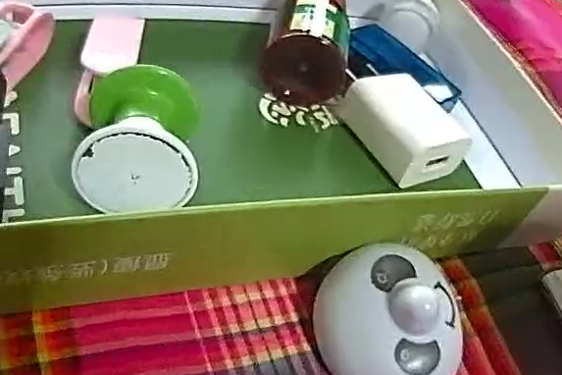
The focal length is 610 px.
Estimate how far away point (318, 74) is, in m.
0.212
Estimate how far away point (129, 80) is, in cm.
16.0
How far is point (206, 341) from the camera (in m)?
0.156
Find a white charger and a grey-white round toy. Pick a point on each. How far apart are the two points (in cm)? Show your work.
White charger: at (416, 140), depth ≈ 20.1 cm
Grey-white round toy: at (388, 322), depth ≈ 15.2 cm
Gap in the image plane ≈ 5.9 cm
Depth gap = 20.1 - 15.2 = 4.9 cm
Straight-line distance = sqrt(gap in the image plane^2 + depth gap^2) = sqrt(5.9^2 + 4.9^2) = 7.7 cm
